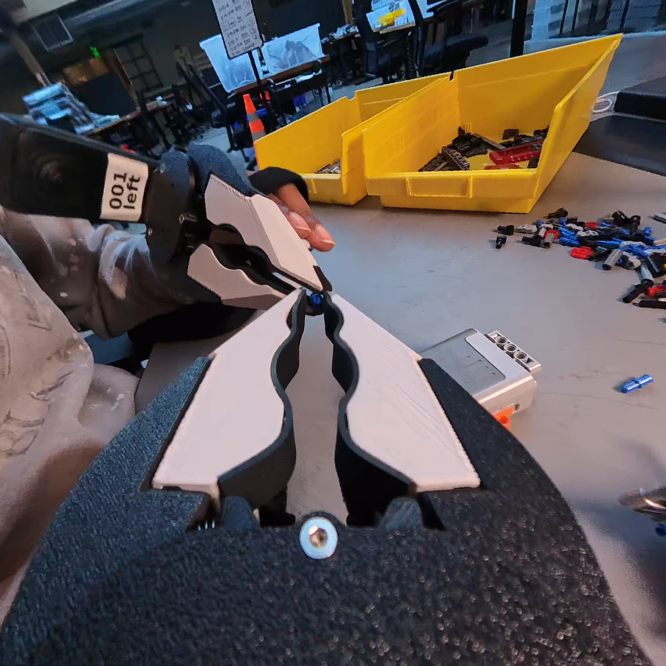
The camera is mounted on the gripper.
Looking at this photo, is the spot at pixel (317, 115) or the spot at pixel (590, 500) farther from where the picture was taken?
The spot at pixel (317, 115)
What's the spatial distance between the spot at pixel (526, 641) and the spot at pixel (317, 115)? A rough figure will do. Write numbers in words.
Seventy-four centimetres
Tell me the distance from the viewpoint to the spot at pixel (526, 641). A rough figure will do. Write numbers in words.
Four centimetres
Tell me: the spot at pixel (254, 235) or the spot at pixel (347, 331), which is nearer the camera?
The spot at pixel (347, 331)
